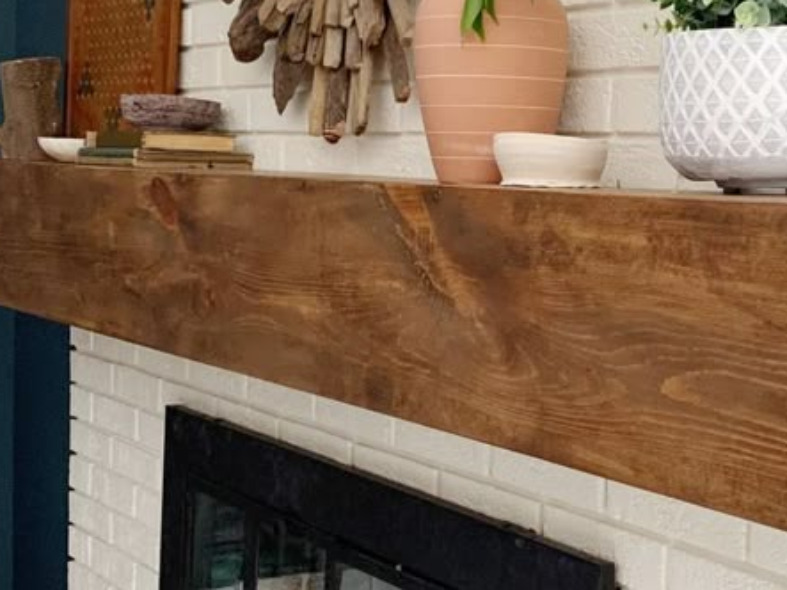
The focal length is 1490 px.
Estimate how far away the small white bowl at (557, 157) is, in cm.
138.8
